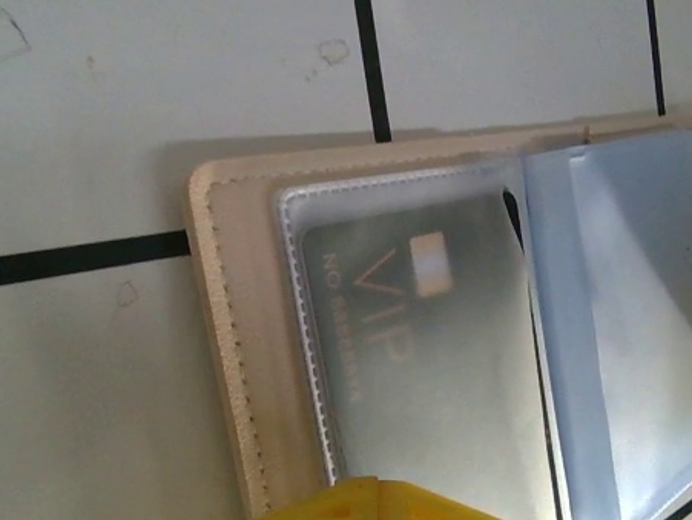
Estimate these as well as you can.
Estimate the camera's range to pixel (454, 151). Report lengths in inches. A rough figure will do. 5 inches.
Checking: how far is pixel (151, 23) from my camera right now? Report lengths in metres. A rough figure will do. 0.09 metres.
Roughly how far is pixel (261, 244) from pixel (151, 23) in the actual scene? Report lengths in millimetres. 37 millimetres.
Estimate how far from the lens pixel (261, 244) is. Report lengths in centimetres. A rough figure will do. 10 centimetres.
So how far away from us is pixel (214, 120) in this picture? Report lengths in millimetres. 99 millimetres.
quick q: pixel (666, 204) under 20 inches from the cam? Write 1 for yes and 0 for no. 1
